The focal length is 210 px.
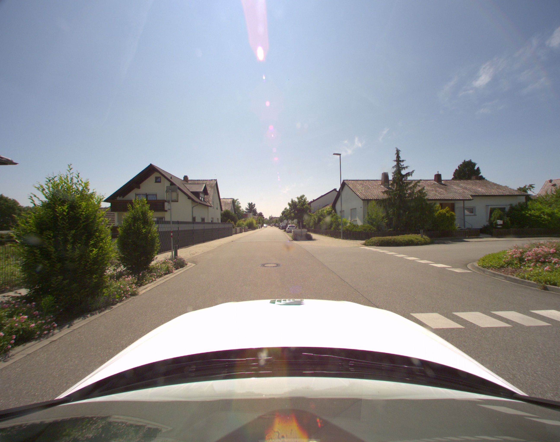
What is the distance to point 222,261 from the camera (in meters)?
9.00

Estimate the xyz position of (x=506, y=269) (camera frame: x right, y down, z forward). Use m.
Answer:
(6.78, 1.50, 6.38)

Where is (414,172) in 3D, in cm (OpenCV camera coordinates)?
(1144, -407, 1841)

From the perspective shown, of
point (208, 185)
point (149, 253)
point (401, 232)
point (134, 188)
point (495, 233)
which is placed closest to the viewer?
point (149, 253)

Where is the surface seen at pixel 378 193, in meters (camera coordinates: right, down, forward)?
(10.16, -2.82, 22.46)

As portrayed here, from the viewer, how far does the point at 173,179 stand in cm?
2738

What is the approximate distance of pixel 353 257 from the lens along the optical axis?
9432mm

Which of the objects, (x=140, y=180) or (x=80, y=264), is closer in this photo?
(x=80, y=264)

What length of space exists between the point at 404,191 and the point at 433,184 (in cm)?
1050

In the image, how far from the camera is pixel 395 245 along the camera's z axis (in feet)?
46.3

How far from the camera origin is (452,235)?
61.2 feet

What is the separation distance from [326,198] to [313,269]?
1825 inches

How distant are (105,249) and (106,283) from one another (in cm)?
74

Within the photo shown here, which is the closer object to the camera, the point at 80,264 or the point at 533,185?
the point at 80,264

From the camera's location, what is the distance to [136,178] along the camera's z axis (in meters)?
23.3

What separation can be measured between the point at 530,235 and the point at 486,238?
19.0 feet

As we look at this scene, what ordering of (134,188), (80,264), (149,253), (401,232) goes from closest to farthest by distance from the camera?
(80,264) → (149,253) → (401,232) → (134,188)

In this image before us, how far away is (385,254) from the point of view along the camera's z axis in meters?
10.4

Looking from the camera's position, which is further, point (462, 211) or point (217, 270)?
point (462, 211)

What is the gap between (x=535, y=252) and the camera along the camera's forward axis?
229 inches

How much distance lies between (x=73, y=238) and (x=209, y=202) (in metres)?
28.7

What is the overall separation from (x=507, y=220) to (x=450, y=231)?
22.7ft

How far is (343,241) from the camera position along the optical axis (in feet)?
59.5
